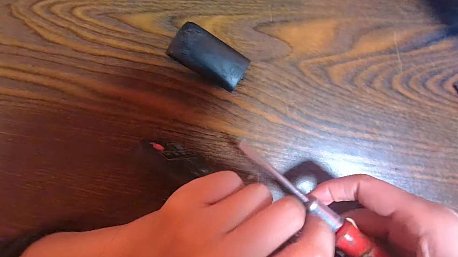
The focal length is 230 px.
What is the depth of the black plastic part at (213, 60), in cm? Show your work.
Endpoints: (175, 35), (242, 78)
Physical span ≈ 6.8 cm
Span in the image = √((242 − 175)² + (78 − 35)²) = 80 px
Depth = focal length × physical span / span in the image = 230 × 6.8 / 80 = 19.6 cm
